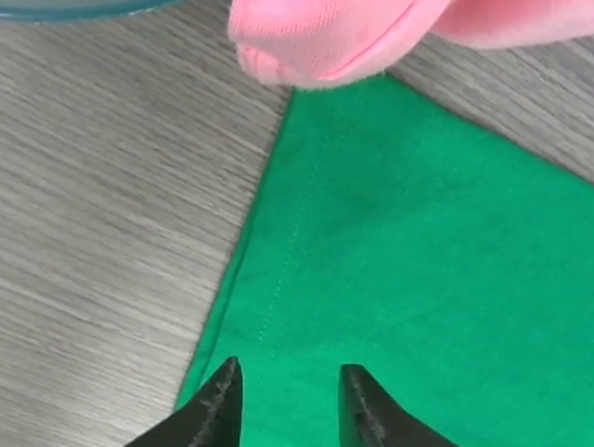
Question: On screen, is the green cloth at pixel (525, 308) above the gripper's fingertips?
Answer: Yes.

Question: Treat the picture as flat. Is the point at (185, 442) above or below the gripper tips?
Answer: Below.

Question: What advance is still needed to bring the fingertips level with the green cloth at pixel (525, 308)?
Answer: 5.5 cm.

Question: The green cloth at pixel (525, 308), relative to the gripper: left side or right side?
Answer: Right.

